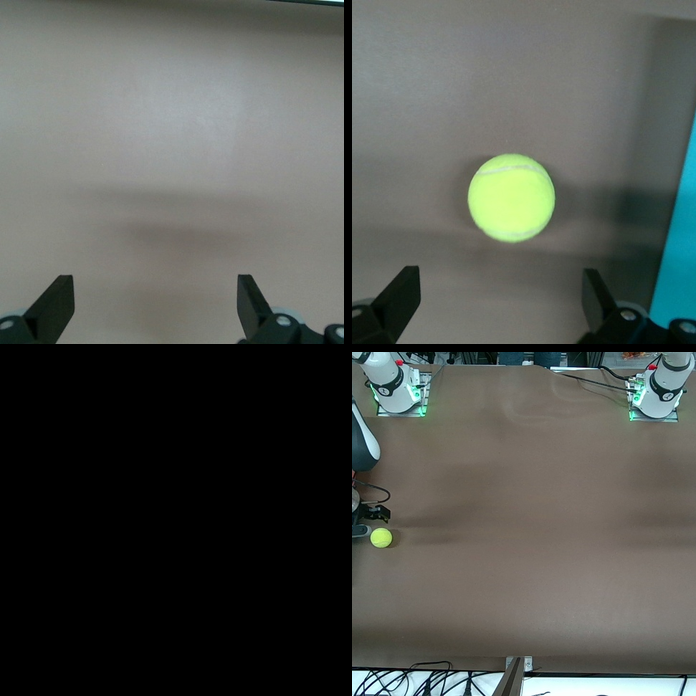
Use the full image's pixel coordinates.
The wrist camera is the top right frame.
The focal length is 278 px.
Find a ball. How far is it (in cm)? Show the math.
Position in the image: (512, 197)
Opposite edges: (467, 197), (555, 197)
Size in pixels = 555 - 467 = 88 px
Real size ≈ 6.6 cm
Depth = focal length · real size / size in pixels = 278 · 6.6 / 88 = 20.8 cm
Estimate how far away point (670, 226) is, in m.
0.258
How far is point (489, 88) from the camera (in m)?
0.234
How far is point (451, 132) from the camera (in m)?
0.237
